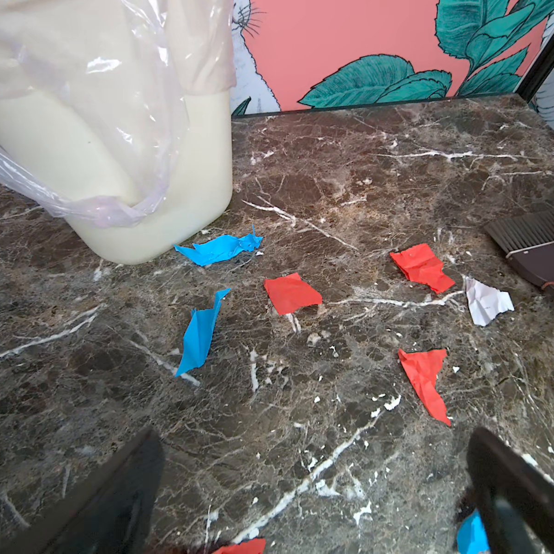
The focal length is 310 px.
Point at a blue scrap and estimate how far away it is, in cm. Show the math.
Location: (217, 250)
Opposite edges: (186, 256), (262, 239)
Apparent size = √((262 - 186)² + (256 - 239)²) = 78 px
Physical size ≈ 9.0 cm
Depth = focal length × physical size / apparent size = 310 × 9.0 / 78 = 35.8 cm
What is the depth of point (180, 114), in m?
0.248
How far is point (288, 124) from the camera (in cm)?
52.7
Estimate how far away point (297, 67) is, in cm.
53.0
